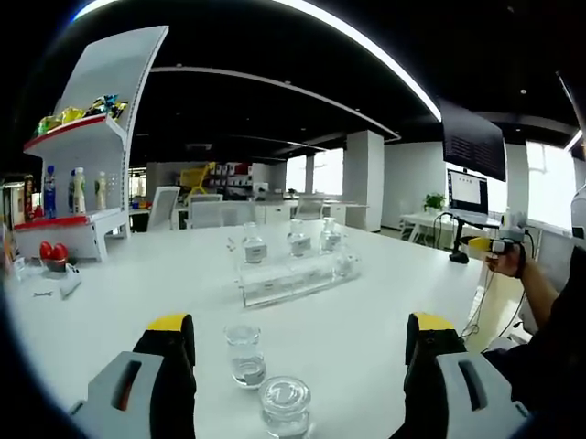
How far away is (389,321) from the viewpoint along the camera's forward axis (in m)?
0.308

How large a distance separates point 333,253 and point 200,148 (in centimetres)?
636.4

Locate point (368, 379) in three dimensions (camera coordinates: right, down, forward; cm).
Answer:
(9.2, 20.7, 18.3)

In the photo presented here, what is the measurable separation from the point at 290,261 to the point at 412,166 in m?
5.426

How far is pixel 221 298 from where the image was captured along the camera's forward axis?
0.375 m

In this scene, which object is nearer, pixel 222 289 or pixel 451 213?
pixel 222 289

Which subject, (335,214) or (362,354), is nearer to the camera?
(362,354)

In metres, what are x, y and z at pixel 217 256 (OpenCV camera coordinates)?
(-0.288, 0.118, 0.636)

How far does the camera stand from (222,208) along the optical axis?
1191 millimetres

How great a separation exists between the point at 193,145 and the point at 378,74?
5.505 metres

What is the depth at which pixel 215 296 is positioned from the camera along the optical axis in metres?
0.380

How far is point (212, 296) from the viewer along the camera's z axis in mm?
379

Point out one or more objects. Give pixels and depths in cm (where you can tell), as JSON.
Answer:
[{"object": "white display shelf", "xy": [112, 151]}, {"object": "clear acrylic reagent rack", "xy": [292, 281]}, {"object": "white table", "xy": [365, 347], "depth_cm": 24.6}]

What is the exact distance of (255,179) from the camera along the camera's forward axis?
20.398ft

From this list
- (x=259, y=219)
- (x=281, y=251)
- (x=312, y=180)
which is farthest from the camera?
(x=312, y=180)

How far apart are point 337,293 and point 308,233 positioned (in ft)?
2.125

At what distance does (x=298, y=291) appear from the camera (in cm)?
42.1

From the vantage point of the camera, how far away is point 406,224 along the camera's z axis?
95.63 inches
